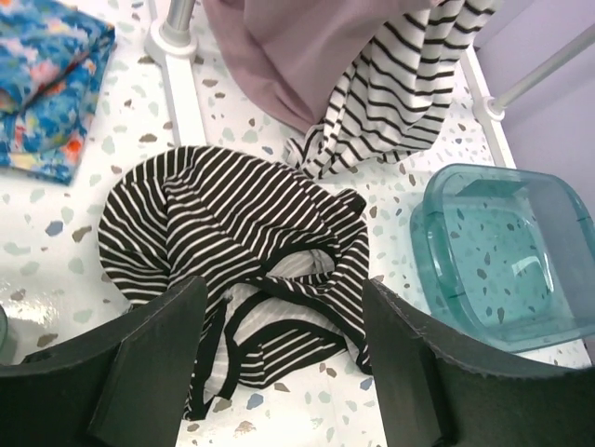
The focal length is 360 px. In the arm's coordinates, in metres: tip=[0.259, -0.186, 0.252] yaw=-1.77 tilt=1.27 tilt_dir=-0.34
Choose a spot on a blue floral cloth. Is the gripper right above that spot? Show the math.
Blue floral cloth: at (54, 47)
Where the gripper would land: (189, 340)
Gap right in the picture ≈ -0.163 m
Gap up in the picture ≈ 0.251 m
Picture right, in the arm's axes = (cos(yaw), sin(yaw)) = (cos(-1.77), sin(-1.77)) = (-0.198, -0.980)
Picture up, in the arm's axes = (-sin(yaw), cos(yaw)) = (0.980, -0.198)
Move = gap right · picture right + gap up · picture up = -0.163 · (-0.198, -0.980) + 0.251 · (0.980, -0.198) = (0.278, 0.110) m
New position = tip + move = (0.259, -0.186) + (0.278, 0.110) = (0.537, -0.076) m
Length of the move = √(0.278² + 0.110²) = 0.299 m
Lined up (within 0.02 m)? 0.299 ≥ 0.02, so no
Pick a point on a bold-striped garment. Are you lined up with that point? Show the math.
Bold-striped garment: at (275, 244)
Where the gripper would land: (189, 340)
Gap right in the picture ≈ 0.061 m
Gap up in the picture ≈ 0.086 m
Picture right, in the arm's axes = (cos(yaw), sin(yaw)) = (cos(-1.77), sin(-1.77)) = (-0.198, -0.980)
Picture up, in the arm's axes = (-sin(yaw), cos(yaw)) = (0.980, -0.198)
Move = gap right · picture right + gap up · picture up = 0.061 · (-0.198, -0.980) + 0.086 · (0.980, -0.198) = (0.072, -0.077) m
New position = tip + move = (0.259, -0.186) + (0.072, -0.077) = (0.331, -0.263) m
Length of the move = √(0.072² + (-0.077)²) = 0.105 m
Lined up (within 0.02 m)? 0.105 ≥ 0.02, so no
